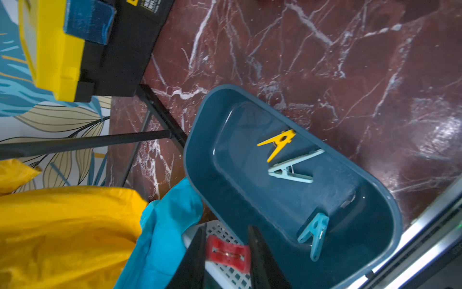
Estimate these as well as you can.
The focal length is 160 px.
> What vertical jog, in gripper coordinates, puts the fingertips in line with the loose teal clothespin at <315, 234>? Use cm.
Down: 10.9 cm
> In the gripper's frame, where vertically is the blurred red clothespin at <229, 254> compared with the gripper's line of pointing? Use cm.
Down: 2.0 cm
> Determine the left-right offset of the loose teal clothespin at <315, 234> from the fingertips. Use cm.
Right: 11.5 cm
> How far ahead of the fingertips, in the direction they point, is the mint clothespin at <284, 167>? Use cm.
12.8 cm
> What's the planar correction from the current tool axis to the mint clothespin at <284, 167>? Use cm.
Right: 7.9 cm; down: 4.4 cm
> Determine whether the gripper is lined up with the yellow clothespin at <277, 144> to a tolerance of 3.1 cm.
No
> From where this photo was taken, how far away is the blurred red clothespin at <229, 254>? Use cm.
10.6 cm
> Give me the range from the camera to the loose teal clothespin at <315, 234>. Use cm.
21.3 cm
